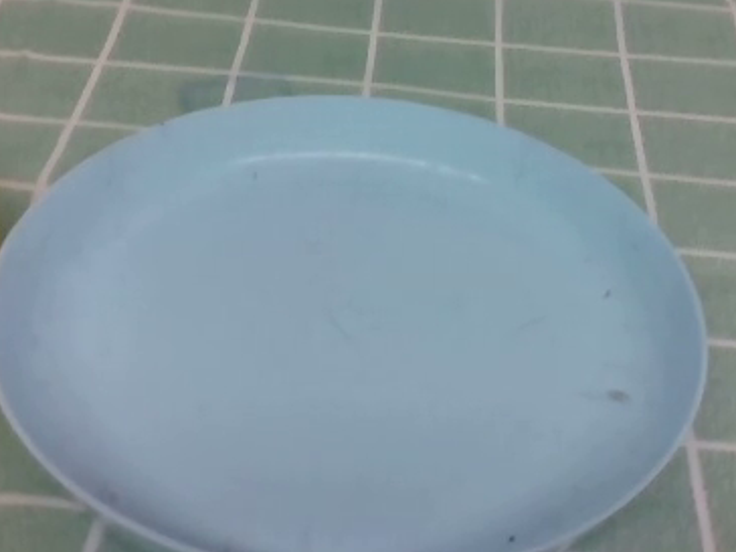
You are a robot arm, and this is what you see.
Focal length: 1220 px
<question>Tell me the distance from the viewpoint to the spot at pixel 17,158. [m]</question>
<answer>0.401</answer>
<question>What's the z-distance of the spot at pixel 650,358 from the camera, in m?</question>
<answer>0.336</answer>
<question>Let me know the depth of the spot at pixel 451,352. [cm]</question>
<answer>33.9</answer>
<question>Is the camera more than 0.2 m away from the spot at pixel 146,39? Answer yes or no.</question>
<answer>yes</answer>
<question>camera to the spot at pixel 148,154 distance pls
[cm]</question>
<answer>38.0</answer>
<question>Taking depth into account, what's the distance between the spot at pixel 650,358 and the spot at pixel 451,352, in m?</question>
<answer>0.054</answer>
